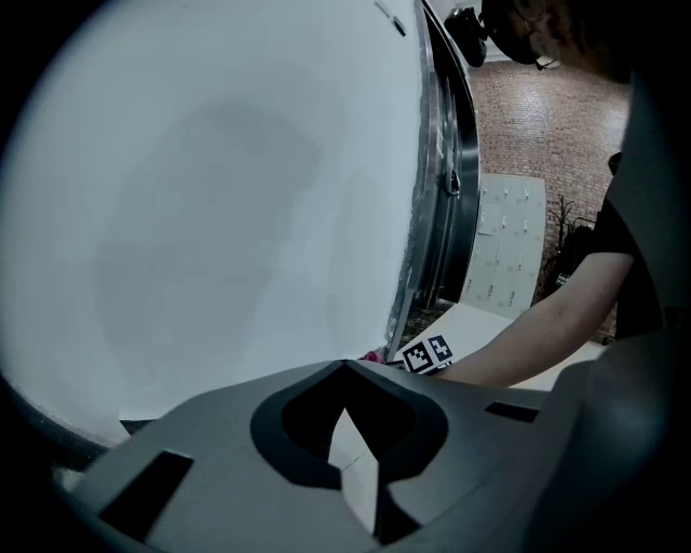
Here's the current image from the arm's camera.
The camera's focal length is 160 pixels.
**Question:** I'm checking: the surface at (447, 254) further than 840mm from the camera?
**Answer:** Yes

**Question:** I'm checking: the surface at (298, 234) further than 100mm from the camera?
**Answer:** Yes

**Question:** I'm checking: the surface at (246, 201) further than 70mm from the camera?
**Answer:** Yes

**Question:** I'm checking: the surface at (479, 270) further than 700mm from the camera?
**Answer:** Yes

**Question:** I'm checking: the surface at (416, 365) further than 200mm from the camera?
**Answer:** Yes

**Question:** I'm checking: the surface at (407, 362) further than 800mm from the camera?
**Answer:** No

